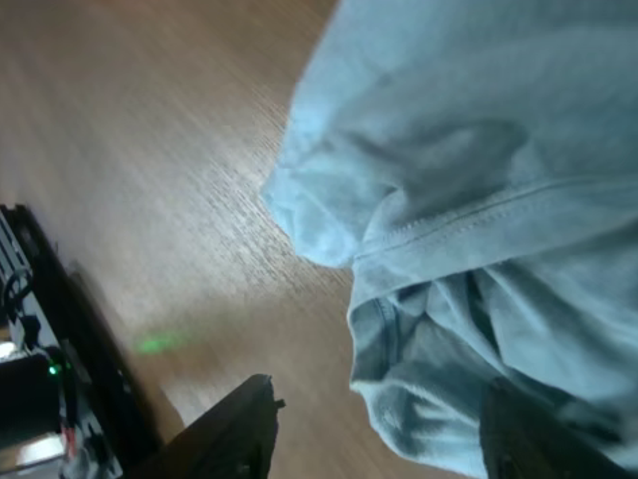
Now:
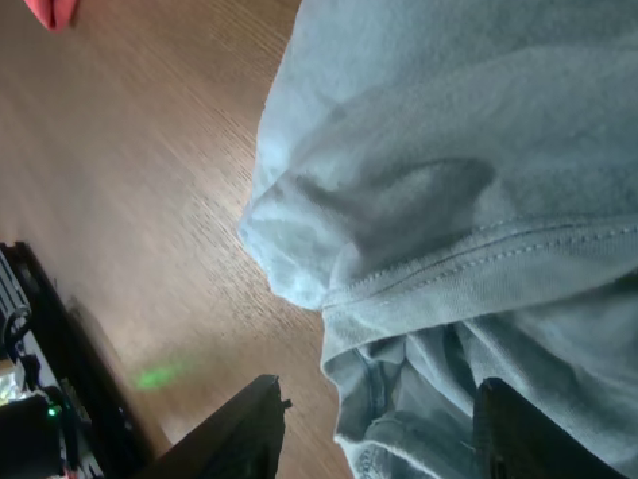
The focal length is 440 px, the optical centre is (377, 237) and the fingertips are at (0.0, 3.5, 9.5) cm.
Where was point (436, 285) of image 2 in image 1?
[468, 233]
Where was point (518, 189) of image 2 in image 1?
[549, 150]
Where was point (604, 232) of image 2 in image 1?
[621, 187]
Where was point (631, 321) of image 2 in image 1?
out of view
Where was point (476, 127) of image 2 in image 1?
[517, 94]
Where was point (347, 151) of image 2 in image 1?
[397, 110]
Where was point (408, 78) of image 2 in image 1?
[455, 50]
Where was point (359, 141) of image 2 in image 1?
[409, 101]
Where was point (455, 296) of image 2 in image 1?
[485, 243]
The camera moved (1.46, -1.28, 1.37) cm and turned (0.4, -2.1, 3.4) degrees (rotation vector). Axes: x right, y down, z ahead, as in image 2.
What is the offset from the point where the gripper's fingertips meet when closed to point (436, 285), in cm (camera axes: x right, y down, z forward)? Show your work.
In image 1: (468, 233)
Lens distortion: small
Without the rotation = (468, 233) rotated by (-0.4, 2.1, -3.4) degrees = (485, 230)
Shift in y = 230 - 285 = -55 px
Pixels from centre = 230 - 237 = -7 px
Depth = (focal length × move down - pixels from centre × move ahead) / shift = (440 × (-1.28) - (-7) × 1.37) / (-55) = (-563.2 - (-9.59)) / (-55) = -553.61 / (-55) = 10.1 cm
Right of the camera = (x - centre x) × depth / focal length = (436 - 377) × 10.1 / 440 = 1.4 cm
Down from the camera = (y - centre y) × depth / focal length = (285 - 237) × 10.1 / 440 = 1.1 cm
From the fingertips = (right, down, depth) - fingertips = (1.4, 1.1, 10.1) - (0.0, 3.5, 9.5) = (1.4, -2.4, 0.6) cm
Is that point where the fingertips would close? no
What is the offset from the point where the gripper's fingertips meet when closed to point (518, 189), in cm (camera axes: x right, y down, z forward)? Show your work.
In image 1: (549, 150)
Lens distortion: small
Without the rotation = (549, 150) rotated by (-0.4, 2.1, -3.4) degrees = (562, 141)
Shift in y = 141 - 189 = -48 px
Pixels from centre = 141 - 237 = -96 px
Depth = (focal length × move down - pixels from centre × move ahead) / shift = (440 × (-1.28) - (-96) × 1.37) / (-48) = (-563.2 - (-131.52)) / (-48) = -431.68 / (-48) = 9.0 cm
Right of the camera = (x - centre x) × depth / focal length = (518 - 377) × 9.0 / 440 = 2.9 cm
Down from the camera = (y - centre y) × depth / focal length = (189 - 237) × 9.0 / 440 = -1.0 cm
From the fingertips = (right, down, depth) - fingertips = (2.9, -1.0, 9.0) - (0.0, 3.5, 9.5) = (2.9, -4.5, -0.5) cm
Is that point where the fingertips would close? no
